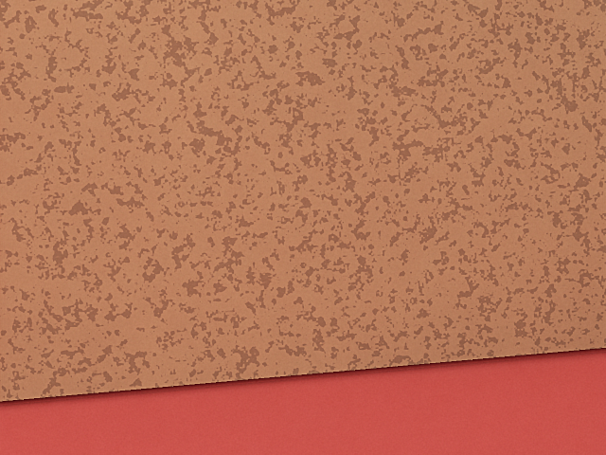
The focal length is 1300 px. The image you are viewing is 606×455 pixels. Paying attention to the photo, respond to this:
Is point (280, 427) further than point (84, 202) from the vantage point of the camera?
No

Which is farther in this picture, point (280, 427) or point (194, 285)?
point (194, 285)

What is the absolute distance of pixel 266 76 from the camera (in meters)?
0.276

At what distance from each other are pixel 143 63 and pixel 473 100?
7.1 centimetres

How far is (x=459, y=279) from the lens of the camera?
28.5 cm

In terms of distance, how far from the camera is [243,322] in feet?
0.922

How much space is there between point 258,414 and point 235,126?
0.062 meters

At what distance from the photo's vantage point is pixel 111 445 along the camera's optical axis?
242 mm

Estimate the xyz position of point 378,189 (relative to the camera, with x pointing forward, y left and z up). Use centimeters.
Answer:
(28.1, -1.6, 0.8)

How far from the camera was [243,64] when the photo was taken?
275mm

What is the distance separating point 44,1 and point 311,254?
77 millimetres

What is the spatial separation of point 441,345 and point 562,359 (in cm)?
2.7

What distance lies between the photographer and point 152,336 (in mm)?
279

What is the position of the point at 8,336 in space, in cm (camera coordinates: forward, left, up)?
(27.6, 6.2, -2.3)

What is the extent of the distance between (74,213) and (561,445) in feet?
0.372

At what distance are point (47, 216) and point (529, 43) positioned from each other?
0.359ft

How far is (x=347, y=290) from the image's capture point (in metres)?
0.283

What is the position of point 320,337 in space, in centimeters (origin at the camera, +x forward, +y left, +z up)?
(28.3, -0.4, -2.4)

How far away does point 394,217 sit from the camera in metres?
0.282

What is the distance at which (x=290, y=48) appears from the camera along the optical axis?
0.906 feet
